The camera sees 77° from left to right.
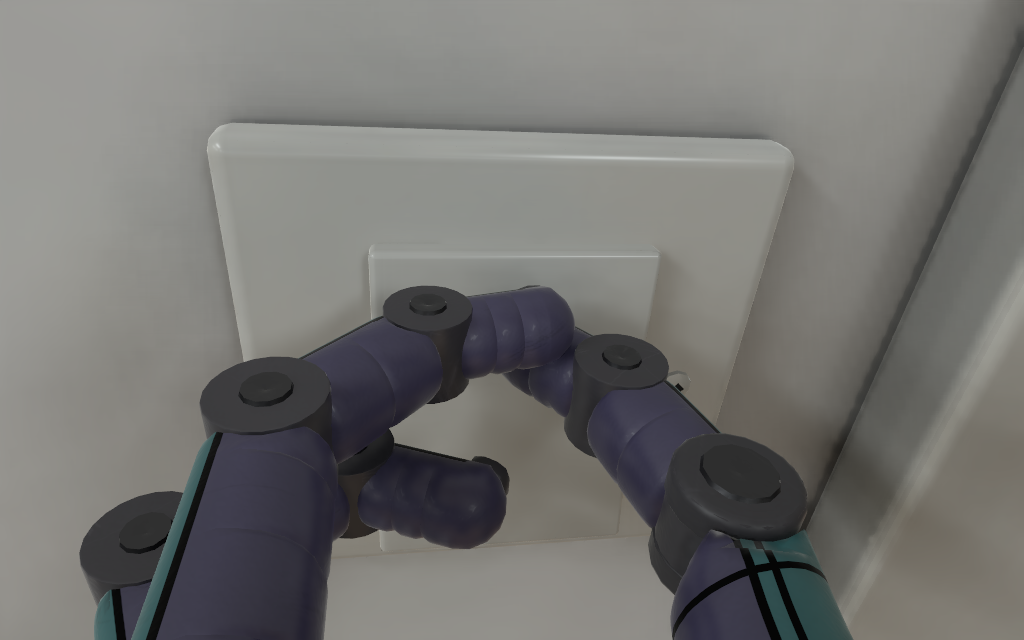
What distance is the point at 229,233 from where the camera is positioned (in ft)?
0.30

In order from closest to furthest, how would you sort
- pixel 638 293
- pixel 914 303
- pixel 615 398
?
pixel 615 398, pixel 638 293, pixel 914 303

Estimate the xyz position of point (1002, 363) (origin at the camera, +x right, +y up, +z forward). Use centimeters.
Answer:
(8.2, -0.7, 10.9)

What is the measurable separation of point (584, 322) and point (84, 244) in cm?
7.7

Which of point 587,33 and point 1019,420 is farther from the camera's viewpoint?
point 1019,420

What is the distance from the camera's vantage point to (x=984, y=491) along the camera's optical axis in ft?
0.42

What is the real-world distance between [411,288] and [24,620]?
0.13 metres

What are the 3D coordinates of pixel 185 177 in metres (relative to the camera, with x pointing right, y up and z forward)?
(-0.048, 0.021, 0.095)

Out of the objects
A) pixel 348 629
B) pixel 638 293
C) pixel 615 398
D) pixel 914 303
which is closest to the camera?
pixel 615 398

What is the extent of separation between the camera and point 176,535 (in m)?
0.05

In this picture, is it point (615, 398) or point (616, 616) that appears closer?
point (615, 398)

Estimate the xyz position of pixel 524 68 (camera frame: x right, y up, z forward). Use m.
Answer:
(0.002, 0.036, 0.094)

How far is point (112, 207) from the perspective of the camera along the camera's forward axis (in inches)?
3.76

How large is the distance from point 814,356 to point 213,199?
0.375ft

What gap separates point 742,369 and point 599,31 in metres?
0.07

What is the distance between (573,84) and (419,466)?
5.9 cm

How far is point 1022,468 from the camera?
0.12 m

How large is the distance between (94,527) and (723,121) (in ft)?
0.32

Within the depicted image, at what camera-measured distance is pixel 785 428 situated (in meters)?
0.14

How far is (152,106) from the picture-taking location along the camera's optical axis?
0.09 metres

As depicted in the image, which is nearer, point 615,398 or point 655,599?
point 615,398

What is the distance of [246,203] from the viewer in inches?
3.51

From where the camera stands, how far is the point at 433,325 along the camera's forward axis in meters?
0.07
